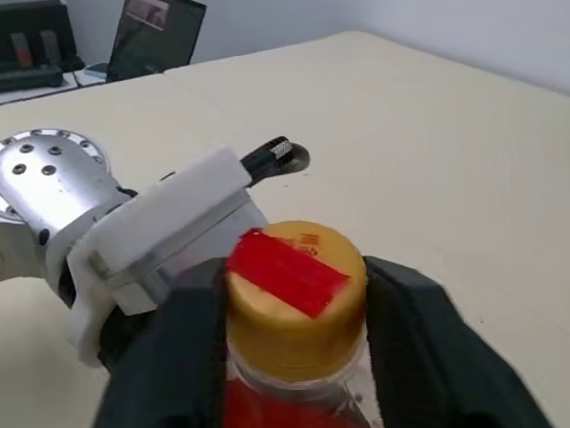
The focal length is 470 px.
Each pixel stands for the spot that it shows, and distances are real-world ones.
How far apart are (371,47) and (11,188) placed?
0.731 metres

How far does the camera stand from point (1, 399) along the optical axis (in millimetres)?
247

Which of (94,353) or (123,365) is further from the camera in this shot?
(94,353)

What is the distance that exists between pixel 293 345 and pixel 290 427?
0.028 metres

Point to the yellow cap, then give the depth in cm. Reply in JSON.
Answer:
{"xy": [296, 293], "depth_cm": 8.6}

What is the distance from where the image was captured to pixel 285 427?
101 millimetres

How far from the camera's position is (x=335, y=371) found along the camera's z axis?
9.5 cm

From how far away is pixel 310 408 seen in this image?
3.95 inches

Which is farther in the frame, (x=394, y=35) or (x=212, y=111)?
(x=394, y=35)

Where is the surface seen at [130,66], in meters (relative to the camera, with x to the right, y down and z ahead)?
(-0.338, -0.324, 1.007)

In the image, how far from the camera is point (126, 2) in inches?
39.70

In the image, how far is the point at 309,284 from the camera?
88 mm

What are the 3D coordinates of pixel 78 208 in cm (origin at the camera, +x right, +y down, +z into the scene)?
(-8.0, -0.2, 17.5)

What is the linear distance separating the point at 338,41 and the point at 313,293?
819 millimetres

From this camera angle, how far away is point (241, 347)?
0.299ft

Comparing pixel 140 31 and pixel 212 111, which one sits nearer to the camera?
pixel 212 111

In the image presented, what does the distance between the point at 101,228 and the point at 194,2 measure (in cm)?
85.7

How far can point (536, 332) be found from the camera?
0.301 meters
